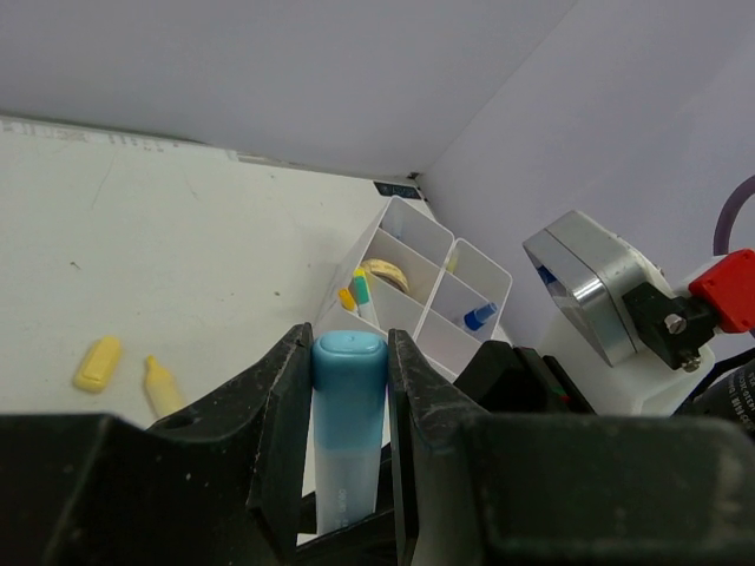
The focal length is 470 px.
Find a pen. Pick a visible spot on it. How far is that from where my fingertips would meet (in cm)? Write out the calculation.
Where the fingertips would meet: pixel (351, 339), depth ≈ 14.9 cm
Pen: pixel (366, 305), depth ≈ 50.9 cm
Forward = object depth - fingertip depth = 50.9 - 14.9 = 36.0 cm
Right of the fingertips ≈ 0.3 cm
Down from the fingertips ≈ 0.3 cm
Distance = √(forward² + right² + down²) = √(36.0² + 0.3² + 0.3²) = 36.0 cm
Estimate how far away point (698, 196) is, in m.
0.610
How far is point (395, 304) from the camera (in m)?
0.537
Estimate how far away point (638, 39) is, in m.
0.650
